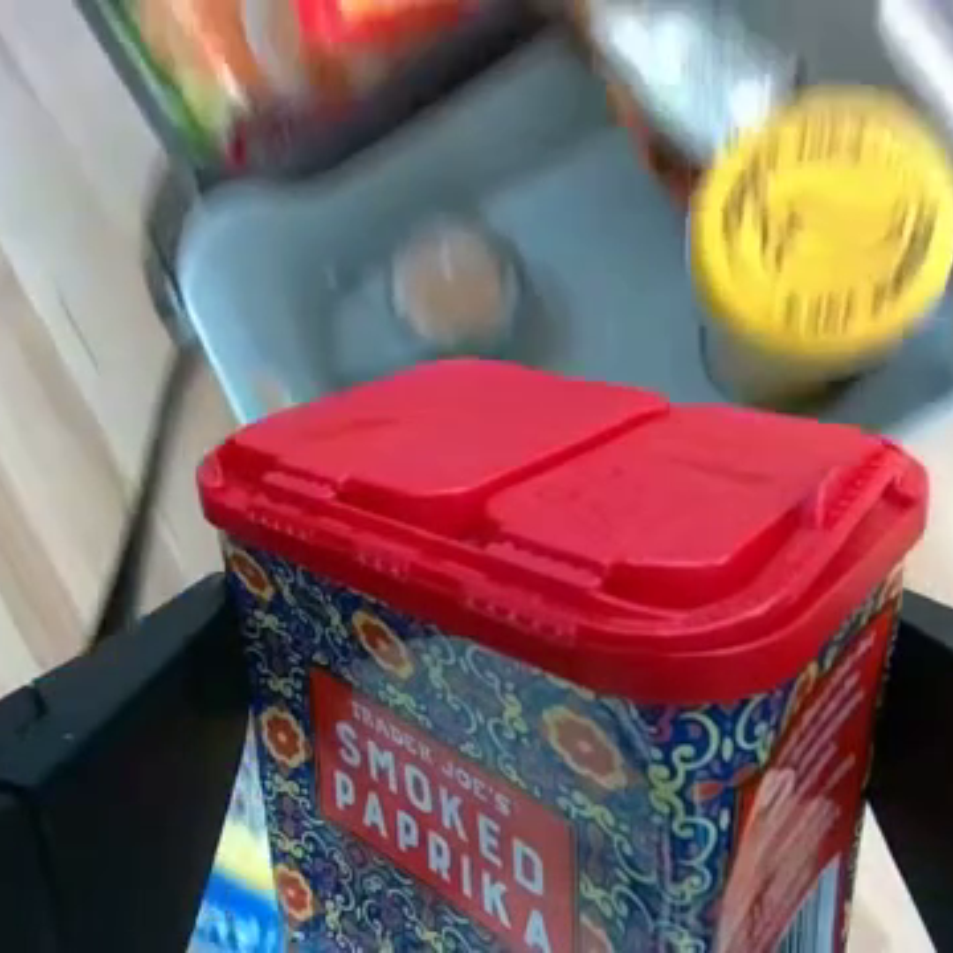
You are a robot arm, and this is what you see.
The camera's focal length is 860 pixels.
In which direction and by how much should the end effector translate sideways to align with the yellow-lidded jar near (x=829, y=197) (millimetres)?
57 mm right
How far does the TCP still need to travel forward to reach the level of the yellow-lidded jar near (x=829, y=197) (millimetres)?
73 mm
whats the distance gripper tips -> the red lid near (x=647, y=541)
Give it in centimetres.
4.5 cm
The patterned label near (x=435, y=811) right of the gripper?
no
